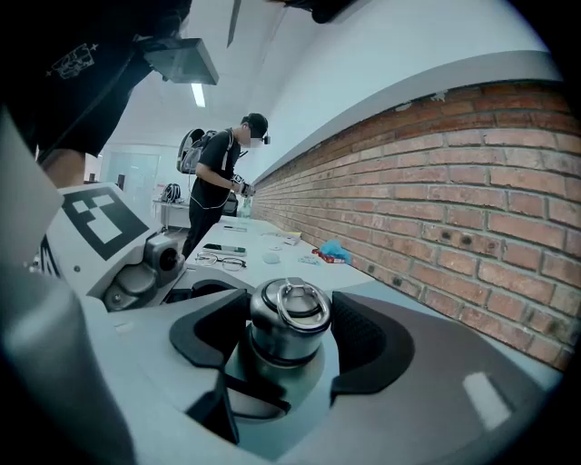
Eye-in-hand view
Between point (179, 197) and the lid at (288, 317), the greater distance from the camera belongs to point (179, 197).
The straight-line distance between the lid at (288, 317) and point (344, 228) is 605 millimeters.
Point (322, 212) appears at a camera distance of 769 millimeters.
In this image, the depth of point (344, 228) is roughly 606 millimeters.
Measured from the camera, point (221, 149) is 766 millimeters away.
